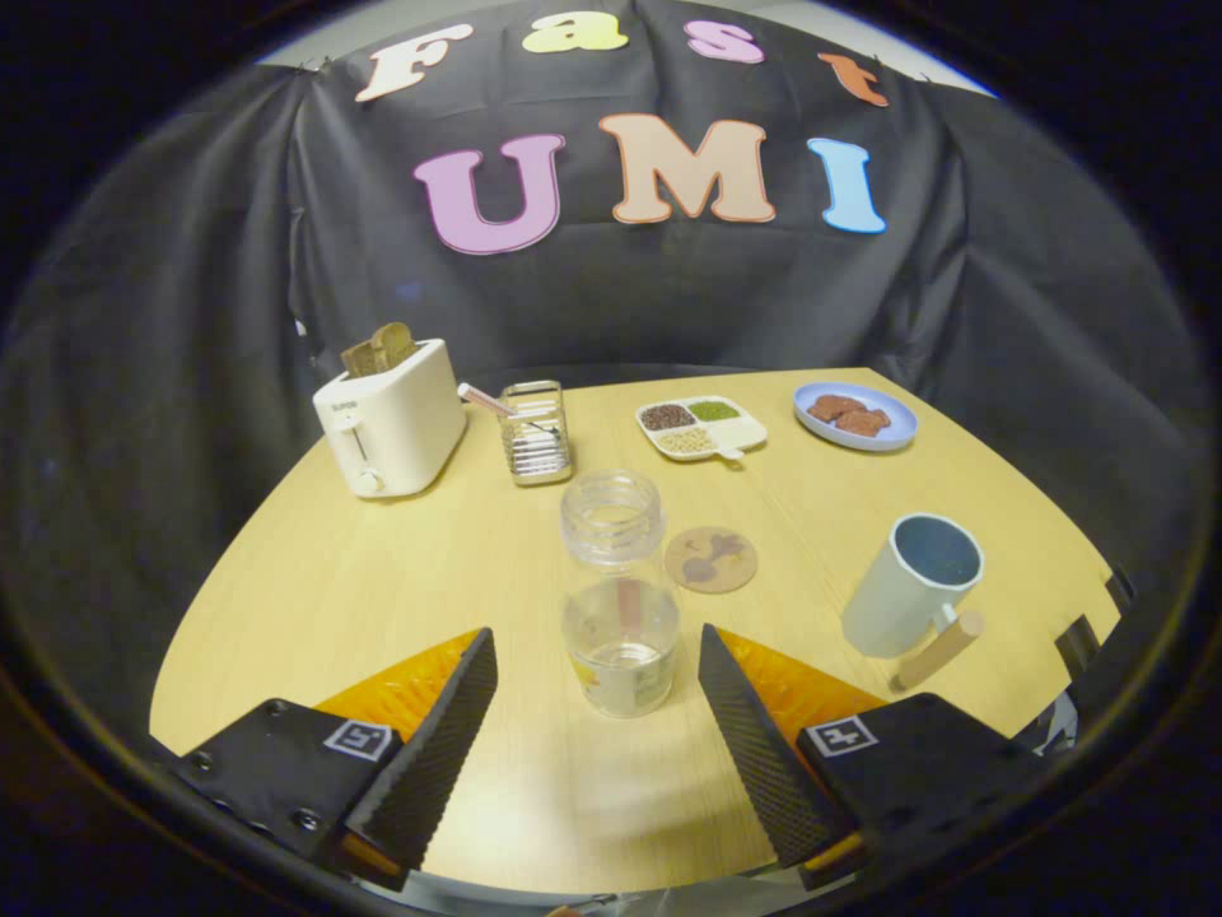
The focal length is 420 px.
**Suppose I mirror this picture across its vertical axis. Would the blue plate seen at <856, 415> then appear on the right or left?
A. right
B. left**
B. left

**To slide the cup seen at <912, 586> to the horizontal centre of the photo, which way should it move, left or right?
A. right
B. left**
B. left

**Sliding the camera sideways to get the cup seen at <912, 586> out of the shot quickest, which way should it move, right or left?
A. right
B. left**
B. left

**Is the toaster seen at <391, 417> lost if only the left half of the frame is kept?
A. yes
B. no**
B. no

**Does the cup seen at <912, 586> fail to be nearer the camera than the toaster seen at <391, 417>?
A. yes
B. no**
B. no

